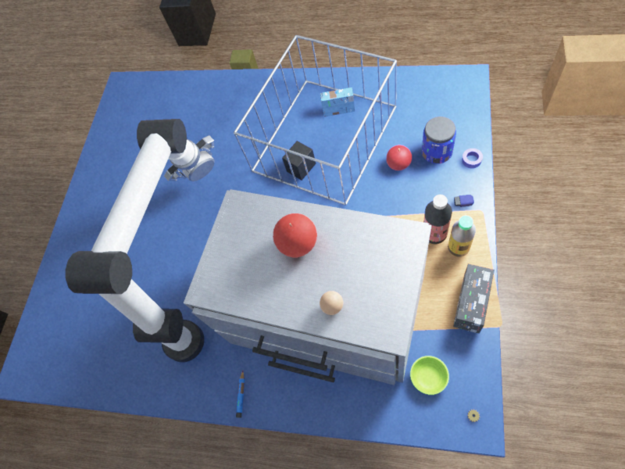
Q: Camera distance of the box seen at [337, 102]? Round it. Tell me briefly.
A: 1.4 m or so.
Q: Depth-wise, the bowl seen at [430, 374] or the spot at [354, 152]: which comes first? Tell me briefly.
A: It looks like the bowl seen at [430, 374] is nearer.
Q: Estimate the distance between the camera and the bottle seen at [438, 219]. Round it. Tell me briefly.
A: It's 1.1 m away.
